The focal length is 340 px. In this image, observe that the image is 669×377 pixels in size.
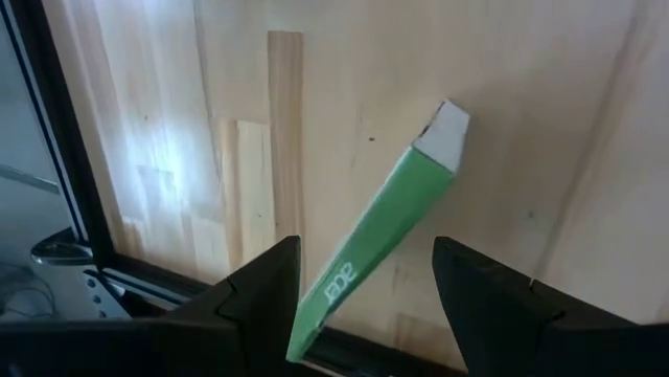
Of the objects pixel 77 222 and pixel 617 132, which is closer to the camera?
pixel 617 132

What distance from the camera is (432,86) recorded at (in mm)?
167

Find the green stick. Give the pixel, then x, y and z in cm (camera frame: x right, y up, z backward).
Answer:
(376, 230), at (1.3, -1.3, -10.9)

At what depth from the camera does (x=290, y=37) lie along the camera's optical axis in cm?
18.4

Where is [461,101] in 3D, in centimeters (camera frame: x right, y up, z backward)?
(6.1, 4.4, -16.5)

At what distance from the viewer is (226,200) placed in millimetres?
245

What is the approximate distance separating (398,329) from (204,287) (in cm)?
16.4

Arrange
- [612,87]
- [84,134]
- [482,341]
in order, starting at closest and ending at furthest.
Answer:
[482,341] → [612,87] → [84,134]

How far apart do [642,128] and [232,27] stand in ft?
0.68

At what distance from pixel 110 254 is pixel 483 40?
1.148ft

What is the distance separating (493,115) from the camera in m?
0.16

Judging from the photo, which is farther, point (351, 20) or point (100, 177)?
point (100, 177)

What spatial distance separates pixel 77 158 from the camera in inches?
11.15

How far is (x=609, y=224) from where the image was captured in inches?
6.32

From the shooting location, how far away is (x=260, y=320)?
0.07 m

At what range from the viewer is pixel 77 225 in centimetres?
30.3

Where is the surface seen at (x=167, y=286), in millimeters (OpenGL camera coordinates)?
(-146, -82, -290)

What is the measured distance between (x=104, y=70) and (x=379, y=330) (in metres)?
0.27
